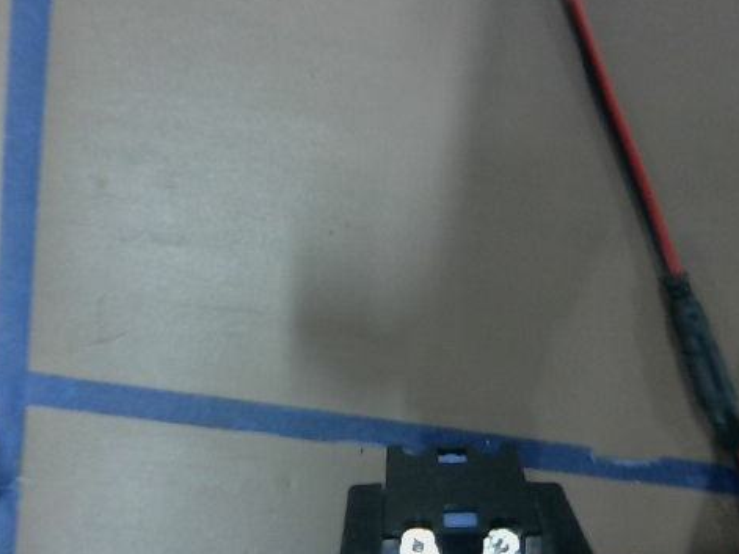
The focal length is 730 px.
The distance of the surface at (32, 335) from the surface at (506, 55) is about 15.8 cm.
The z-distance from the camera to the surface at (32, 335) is 21.4 cm.
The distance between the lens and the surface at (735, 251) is 21.8 cm.
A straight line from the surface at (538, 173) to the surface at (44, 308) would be 14.8 cm long.
